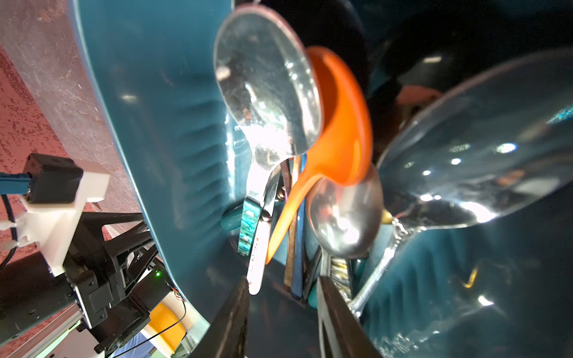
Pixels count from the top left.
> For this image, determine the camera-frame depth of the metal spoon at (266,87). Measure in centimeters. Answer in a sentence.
I'd say 6.8 cm.
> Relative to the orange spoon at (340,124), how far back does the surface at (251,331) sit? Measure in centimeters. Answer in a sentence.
It's 11.6 cm farther away.
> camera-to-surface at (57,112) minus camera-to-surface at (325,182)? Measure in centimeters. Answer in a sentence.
It's 26.0 cm farther away.
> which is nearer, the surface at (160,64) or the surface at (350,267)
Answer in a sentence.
It looks like the surface at (160,64) is nearer.
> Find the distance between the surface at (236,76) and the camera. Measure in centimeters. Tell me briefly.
Maybe 7.2 cm.
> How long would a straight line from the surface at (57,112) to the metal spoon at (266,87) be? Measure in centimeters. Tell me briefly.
Estimated: 47.4 cm.
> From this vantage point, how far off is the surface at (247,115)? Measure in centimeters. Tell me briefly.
7.9 cm.
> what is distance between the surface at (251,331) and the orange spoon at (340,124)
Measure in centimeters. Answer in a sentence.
They're about 19.5 cm apart.
